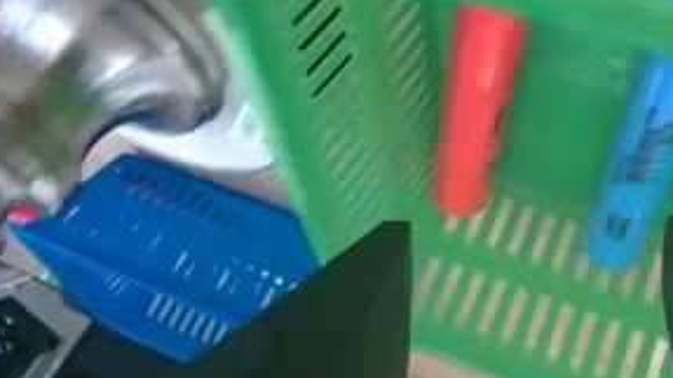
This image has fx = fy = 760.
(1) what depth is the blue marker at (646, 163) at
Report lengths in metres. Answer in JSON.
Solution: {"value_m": 0.166}
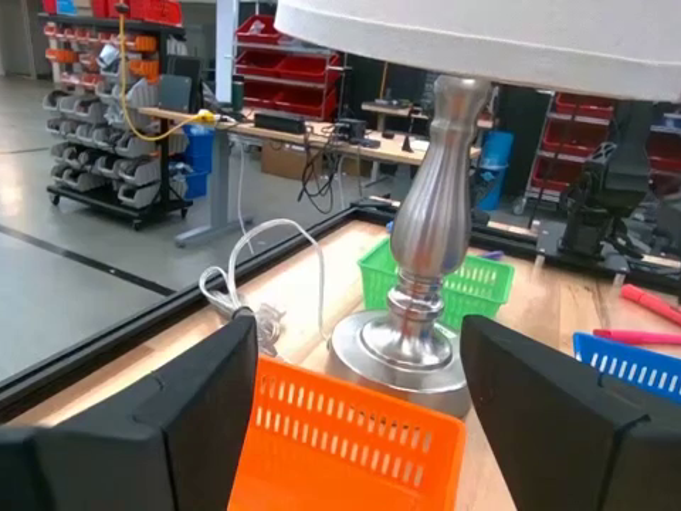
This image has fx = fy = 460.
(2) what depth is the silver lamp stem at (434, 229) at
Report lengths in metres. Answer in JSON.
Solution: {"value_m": 0.332}
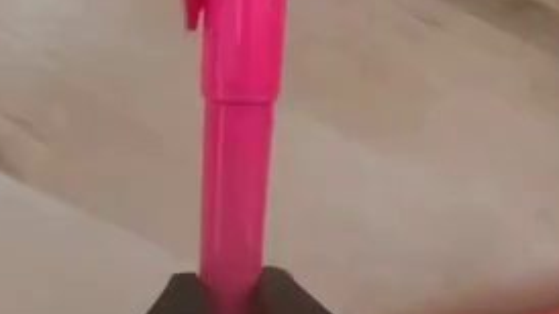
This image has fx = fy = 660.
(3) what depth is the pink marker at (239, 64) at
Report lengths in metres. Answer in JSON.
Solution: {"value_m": 0.093}
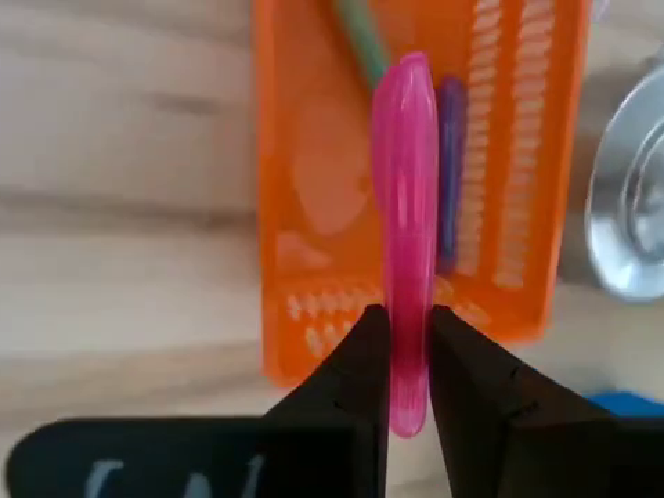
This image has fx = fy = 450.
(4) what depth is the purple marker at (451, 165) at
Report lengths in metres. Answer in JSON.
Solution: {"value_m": 0.194}
